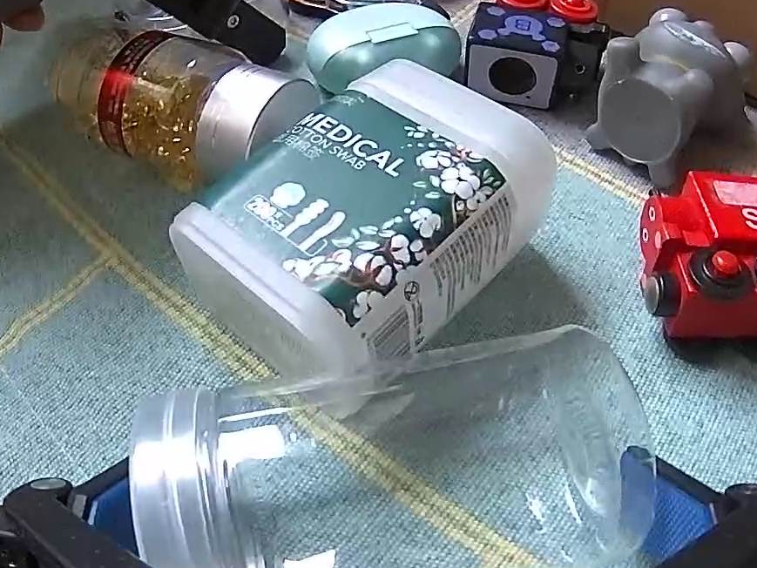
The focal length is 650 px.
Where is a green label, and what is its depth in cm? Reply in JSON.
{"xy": [393, 220], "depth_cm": 14.6}
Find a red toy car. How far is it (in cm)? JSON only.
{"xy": [727, 247], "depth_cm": 16.5}
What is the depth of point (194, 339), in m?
0.177
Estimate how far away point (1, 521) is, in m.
0.081
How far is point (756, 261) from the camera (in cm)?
16.1
